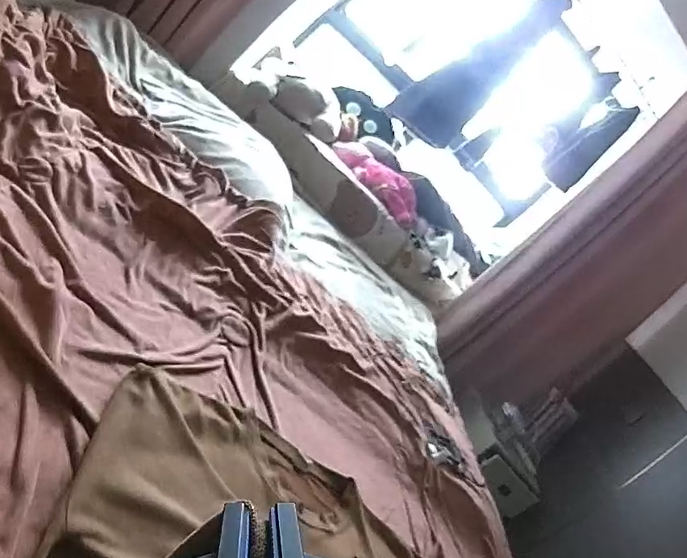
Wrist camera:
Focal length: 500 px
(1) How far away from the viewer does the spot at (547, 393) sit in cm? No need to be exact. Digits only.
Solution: 199
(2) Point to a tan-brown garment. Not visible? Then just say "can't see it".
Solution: (187, 474)
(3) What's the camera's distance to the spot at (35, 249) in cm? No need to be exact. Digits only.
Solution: 49
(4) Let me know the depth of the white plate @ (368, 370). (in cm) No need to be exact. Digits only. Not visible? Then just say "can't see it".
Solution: can't see it
